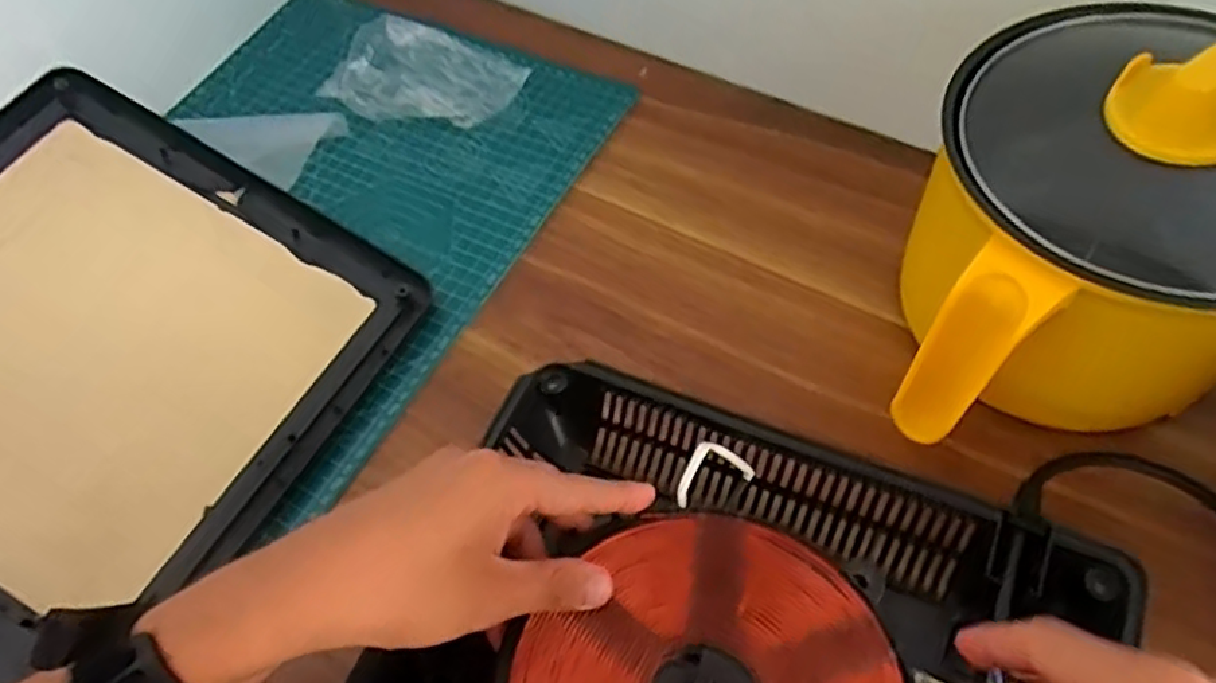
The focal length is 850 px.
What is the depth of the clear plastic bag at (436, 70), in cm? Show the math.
Endpoints: (350, 41), (509, 105)
Actual size ≈ 11.7 cm
Apparent size = √((509 − 350)² + (105 − 41)²) = 171 px
Distance = focal length × actual size / apparent size = 850 × 11.7 / 171 = 58.2 cm
